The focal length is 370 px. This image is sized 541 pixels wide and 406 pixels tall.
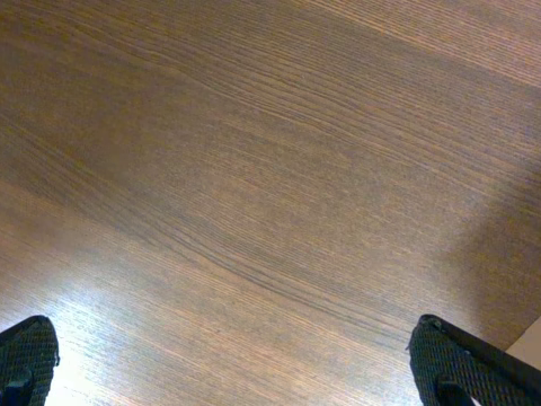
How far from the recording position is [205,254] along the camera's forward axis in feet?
1.221

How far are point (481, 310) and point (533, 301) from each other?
4.5 centimetres

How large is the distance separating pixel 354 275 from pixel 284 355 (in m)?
0.109

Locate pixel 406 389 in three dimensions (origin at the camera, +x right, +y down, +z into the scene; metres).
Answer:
(0.132, 0.183, 0.369)

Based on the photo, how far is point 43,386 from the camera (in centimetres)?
8.5

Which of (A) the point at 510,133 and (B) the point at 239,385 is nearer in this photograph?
(A) the point at 510,133

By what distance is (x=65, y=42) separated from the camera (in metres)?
0.367

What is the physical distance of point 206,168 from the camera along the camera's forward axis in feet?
1.202

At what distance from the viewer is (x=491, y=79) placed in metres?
0.346

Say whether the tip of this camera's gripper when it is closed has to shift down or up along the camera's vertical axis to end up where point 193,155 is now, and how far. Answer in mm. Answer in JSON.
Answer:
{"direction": "up", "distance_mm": 82}

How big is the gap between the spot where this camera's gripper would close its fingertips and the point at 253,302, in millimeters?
286

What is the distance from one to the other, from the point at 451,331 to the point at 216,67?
333mm

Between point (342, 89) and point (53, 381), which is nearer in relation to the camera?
point (342, 89)

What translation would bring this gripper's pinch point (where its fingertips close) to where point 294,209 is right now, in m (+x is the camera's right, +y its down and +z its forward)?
(0.032, -0.028, 0.269)

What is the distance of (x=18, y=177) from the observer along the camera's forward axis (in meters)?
0.379

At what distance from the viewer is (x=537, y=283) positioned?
0.355m

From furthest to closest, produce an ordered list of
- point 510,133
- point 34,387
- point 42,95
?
point 42,95
point 510,133
point 34,387

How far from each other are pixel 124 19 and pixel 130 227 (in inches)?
8.42

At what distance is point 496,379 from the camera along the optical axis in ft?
0.227

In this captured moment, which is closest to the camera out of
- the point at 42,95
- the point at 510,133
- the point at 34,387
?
the point at 34,387

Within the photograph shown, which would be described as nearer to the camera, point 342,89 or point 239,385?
point 342,89

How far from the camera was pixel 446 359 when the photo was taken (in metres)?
0.084

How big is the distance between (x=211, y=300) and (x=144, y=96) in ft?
0.725

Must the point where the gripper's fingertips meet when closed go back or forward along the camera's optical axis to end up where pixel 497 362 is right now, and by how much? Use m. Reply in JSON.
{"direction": "back", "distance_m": 0.023}

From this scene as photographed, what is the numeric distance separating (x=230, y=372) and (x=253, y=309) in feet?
0.240

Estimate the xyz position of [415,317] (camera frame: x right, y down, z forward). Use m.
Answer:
(0.138, 0.110, 0.364)

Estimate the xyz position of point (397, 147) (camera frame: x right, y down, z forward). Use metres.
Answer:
(0.118, -0.052, 0.354)
